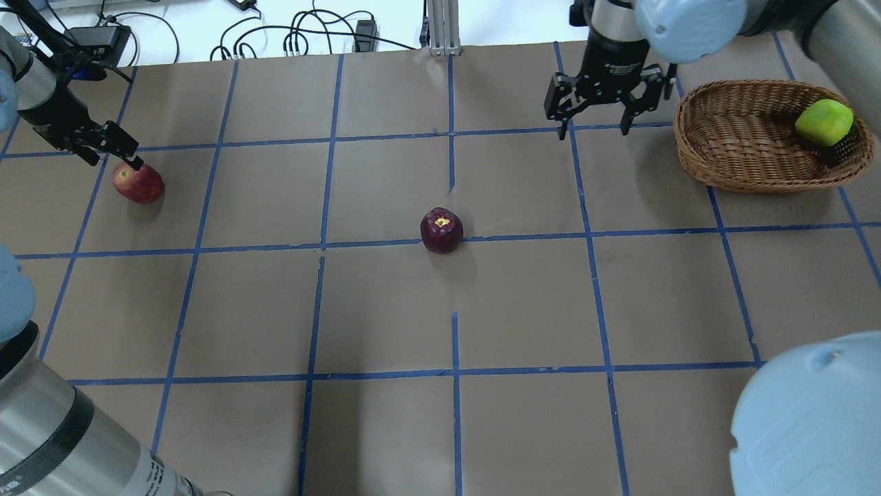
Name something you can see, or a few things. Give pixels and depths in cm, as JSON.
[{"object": "aluminium frame post", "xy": [443, 15], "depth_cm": 97.3}]
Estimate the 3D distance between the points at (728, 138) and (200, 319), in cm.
102.9
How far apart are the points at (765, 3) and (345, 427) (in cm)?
73.9
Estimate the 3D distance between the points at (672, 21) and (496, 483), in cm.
63.2
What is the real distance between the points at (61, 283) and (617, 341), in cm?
101.1
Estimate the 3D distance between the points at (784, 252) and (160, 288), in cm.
111.0
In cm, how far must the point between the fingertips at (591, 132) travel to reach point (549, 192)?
21.9
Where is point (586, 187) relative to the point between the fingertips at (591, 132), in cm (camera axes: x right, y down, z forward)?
5.4, 5.5, 20.8
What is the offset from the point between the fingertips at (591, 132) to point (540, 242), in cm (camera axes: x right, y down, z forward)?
-4.0, 15.8, 16.9
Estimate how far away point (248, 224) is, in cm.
92.1
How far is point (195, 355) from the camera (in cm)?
82.3
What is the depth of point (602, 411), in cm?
74.8
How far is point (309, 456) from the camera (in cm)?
74.6
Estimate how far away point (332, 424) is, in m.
0.766
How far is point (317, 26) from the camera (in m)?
1.238
